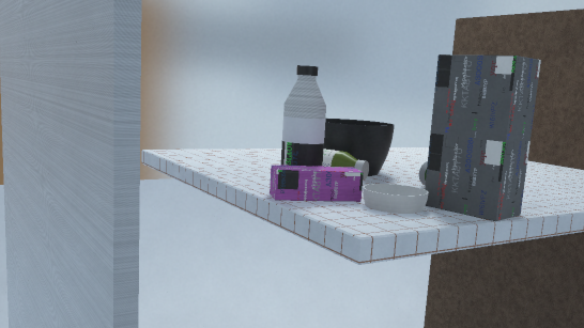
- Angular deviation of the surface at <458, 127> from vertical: 0 degrees
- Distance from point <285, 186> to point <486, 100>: 10.9 in
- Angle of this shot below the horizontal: 8 degrees
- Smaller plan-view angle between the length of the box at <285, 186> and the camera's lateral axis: 11 degrees
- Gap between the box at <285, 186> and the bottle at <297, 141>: 0.3 in
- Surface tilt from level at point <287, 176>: 90 degrees
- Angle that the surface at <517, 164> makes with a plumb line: 0 degrees
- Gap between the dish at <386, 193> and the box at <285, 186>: 0.2 in
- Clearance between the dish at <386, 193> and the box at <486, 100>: 0.3 in
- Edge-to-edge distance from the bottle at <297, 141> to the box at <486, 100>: 6.0 in
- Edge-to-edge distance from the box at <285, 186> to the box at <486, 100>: 3.4 in
